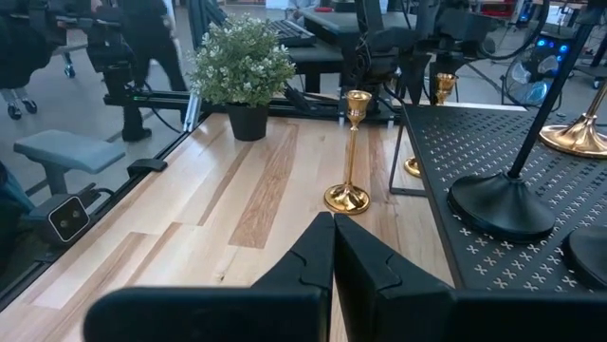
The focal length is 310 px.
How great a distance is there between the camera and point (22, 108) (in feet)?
8.843

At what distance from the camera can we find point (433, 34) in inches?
17.44

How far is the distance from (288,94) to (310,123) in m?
0.086

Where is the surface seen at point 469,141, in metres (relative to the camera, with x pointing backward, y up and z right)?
(-0.327, 0.034, 0.176)

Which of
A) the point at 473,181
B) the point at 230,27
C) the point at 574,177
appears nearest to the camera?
the point at 473,181

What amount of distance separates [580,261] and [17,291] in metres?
0.492

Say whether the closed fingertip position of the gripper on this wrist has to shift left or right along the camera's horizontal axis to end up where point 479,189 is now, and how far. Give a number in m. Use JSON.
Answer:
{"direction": "right", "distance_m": 0.118}

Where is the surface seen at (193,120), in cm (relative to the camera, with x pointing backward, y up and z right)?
(-66.7, 11.4, -23.9)

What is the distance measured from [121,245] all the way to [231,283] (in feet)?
0.514

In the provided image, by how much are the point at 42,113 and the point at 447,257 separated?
3530 mm

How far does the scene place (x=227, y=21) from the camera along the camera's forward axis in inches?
20.09

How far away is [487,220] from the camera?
205 millimetres

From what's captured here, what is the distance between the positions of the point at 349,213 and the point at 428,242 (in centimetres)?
10.9

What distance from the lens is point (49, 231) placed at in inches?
13.83

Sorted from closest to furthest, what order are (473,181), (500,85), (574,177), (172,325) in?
(172,325) → (473,181) → (574,177) → (500,85)

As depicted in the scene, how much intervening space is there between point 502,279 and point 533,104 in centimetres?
343.5

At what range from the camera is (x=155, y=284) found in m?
0.333

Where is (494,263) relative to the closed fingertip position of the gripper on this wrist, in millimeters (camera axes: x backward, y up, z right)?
(-78, -37, 106)

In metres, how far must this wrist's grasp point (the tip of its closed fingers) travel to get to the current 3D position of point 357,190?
0.355

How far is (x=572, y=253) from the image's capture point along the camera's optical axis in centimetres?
18.7

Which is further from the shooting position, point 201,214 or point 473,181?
point 201,214

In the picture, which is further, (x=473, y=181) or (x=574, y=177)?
(x=574, y=177)

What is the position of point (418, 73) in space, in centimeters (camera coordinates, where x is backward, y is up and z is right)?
(-46.0, 14.8, 17.2)

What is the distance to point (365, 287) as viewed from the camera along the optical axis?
0.064 m

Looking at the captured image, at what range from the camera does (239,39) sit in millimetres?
498

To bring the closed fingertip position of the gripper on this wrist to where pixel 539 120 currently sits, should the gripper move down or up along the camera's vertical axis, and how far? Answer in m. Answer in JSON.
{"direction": "up", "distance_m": 0.051}

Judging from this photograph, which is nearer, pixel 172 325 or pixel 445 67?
pixel 172 325
